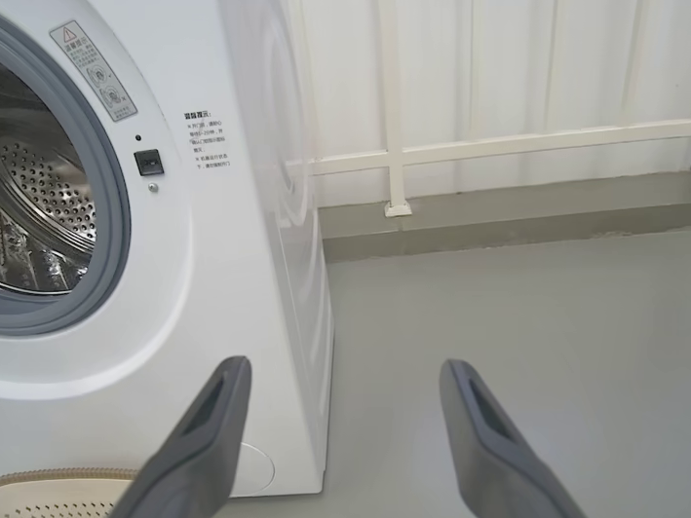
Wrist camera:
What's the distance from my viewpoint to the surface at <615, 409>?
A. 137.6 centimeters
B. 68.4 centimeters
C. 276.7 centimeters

B. 68.4 centimeters

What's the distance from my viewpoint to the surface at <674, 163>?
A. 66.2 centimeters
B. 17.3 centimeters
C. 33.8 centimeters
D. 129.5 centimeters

D. 129.5 centimeters

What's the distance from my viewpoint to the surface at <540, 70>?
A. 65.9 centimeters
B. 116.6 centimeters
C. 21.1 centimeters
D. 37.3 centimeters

B. 116.6 centimeters

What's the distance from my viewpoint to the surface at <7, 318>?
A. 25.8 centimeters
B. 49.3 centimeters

B. 49.3 centimeters

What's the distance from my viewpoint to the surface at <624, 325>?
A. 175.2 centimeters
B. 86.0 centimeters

B. 86.0 centimeters

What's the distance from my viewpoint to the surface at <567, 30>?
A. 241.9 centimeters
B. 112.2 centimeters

B. 112.2 centimeters

